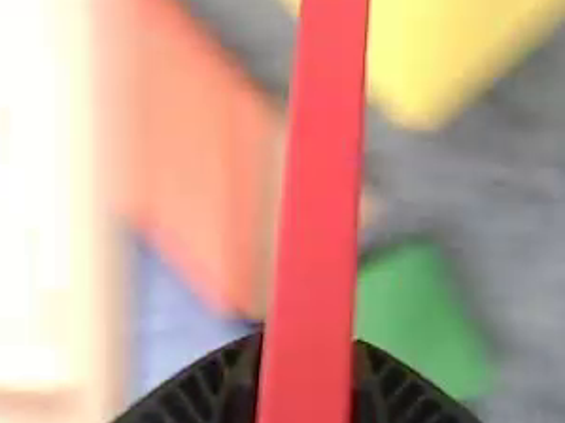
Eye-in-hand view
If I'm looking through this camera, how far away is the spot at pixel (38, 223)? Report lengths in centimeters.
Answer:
around 19.3 cm
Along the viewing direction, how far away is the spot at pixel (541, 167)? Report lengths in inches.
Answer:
around 7.2 in
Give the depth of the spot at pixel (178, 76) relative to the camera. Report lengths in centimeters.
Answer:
around 18.4 cm
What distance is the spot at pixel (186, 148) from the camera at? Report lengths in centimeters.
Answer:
around 18.6 cm
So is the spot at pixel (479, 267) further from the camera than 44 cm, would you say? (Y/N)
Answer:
N
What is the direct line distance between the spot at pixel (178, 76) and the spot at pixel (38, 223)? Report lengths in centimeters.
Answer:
around 4.5 cm
